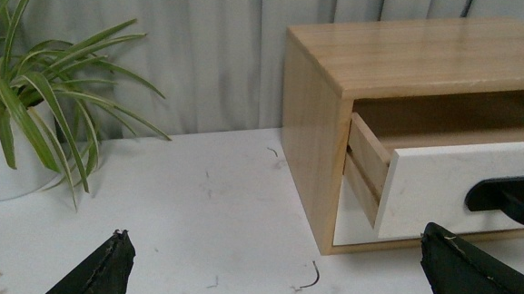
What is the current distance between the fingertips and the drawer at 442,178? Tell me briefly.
Approximately 21.0 cm.
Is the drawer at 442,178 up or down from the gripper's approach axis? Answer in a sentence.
Move the gripper down.
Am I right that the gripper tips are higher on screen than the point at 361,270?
Yes.
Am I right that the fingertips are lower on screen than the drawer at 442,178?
Yes.
